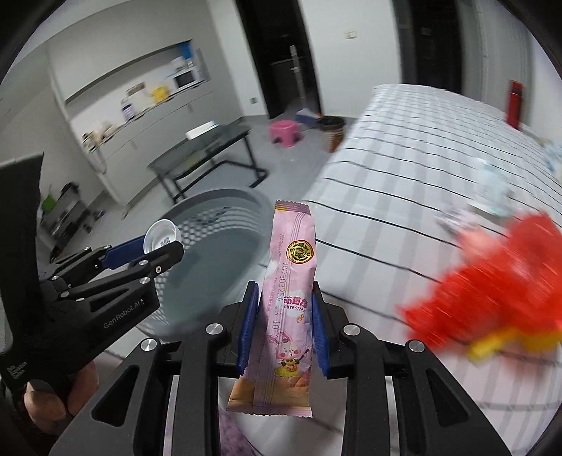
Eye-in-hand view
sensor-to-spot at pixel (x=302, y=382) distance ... 83 mm.
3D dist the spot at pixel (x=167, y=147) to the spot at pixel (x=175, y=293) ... 2331 mm.
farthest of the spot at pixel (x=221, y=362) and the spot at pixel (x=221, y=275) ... The spot at pixel (x=221, y=275).
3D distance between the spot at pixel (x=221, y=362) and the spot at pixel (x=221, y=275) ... 379 mm.
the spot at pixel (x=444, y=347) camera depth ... 115 mm.
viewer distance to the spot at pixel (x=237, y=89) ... 2495 mm.
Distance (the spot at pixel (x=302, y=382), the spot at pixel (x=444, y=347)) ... 120 mm.
